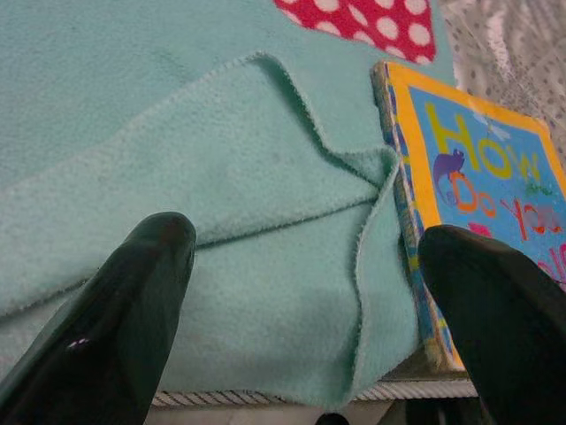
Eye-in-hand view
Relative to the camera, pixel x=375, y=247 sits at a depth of 172 mm.
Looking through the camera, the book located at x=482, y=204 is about 214 mm away.
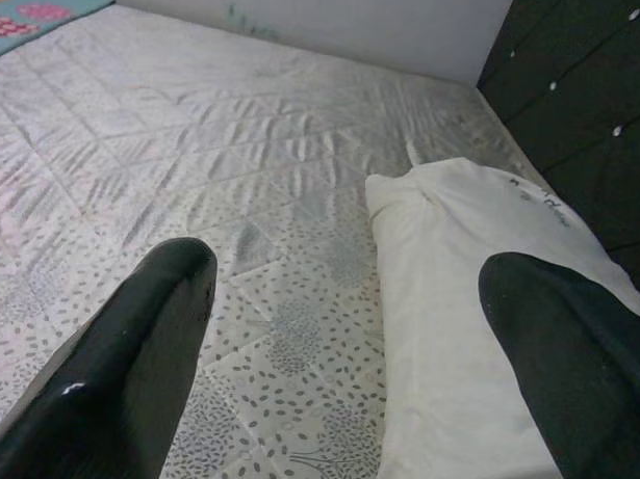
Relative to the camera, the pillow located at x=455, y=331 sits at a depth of 390 mm.
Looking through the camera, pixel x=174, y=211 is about 643 mm away.
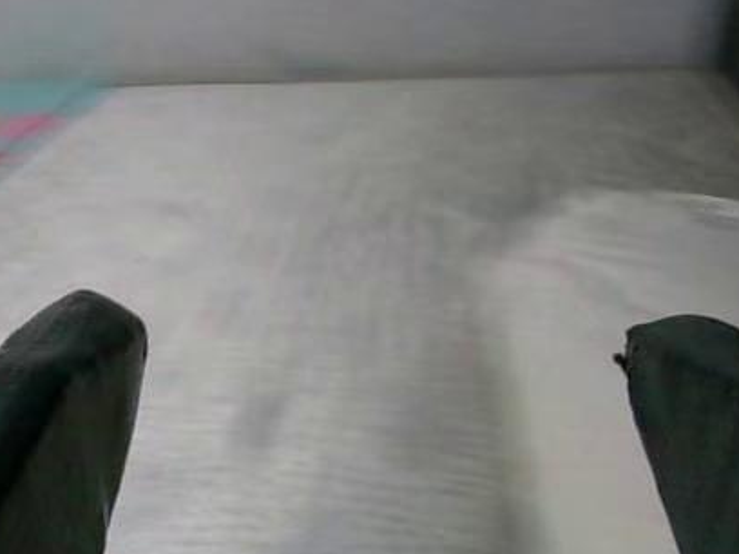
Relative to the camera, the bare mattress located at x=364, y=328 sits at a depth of 802 mm.
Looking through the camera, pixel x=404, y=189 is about 1068 mm away.
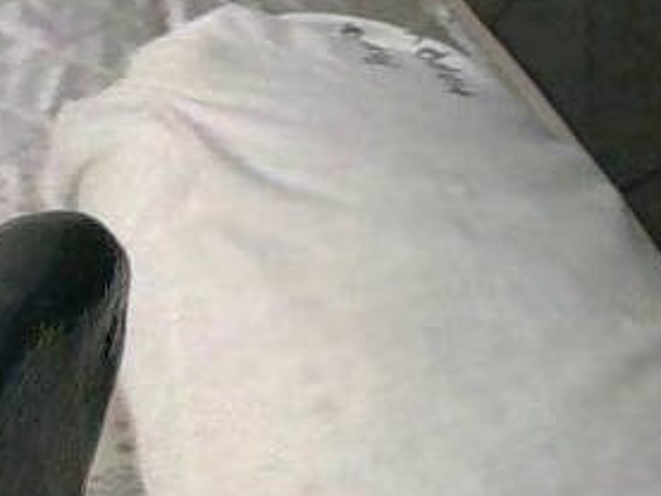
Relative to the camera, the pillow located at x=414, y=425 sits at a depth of 382 mm.
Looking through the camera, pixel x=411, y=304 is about 437 mm away.
